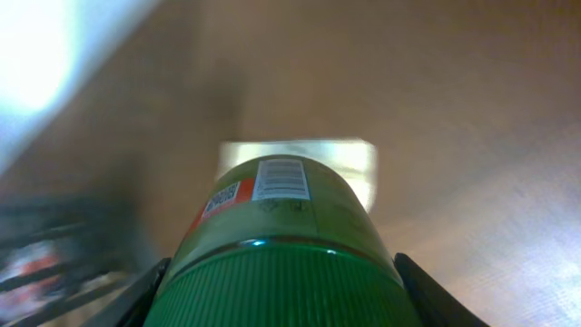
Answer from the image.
Operator: Depth to pixel 19,61, please. Answer in centimeters. Tell me briefly.
Robot: Roughly 37.2 centimeters.
Operator: What's the spatial distance between pixel 538,128 and pixel 257,257, in centimeters? Answer in a sentence.
Robot: The distance is about 31.1 centimeters.
Operator: How far from the camera would you say pixel 200,163 is, in centimeters? Tell me briefly.
Robot: About 38.3 centimeters from the camera.
Operator: Determine the additional camera distance of pixel 556,39 over pixel 257,257. Answer in centimeters. Tell me briefly.
Robot: Estimated 19.8 centimeters.
Operator: pixel 243,251 vs pixel 42,69, which is further away
Answer in a sentence.
Robot: That would be pixel 42,69.
Operator: Give me the range from the camera to pixel 538,128. Answer in centimeters. Tell me briefly.
Robot: 26.1 centimeters or so.
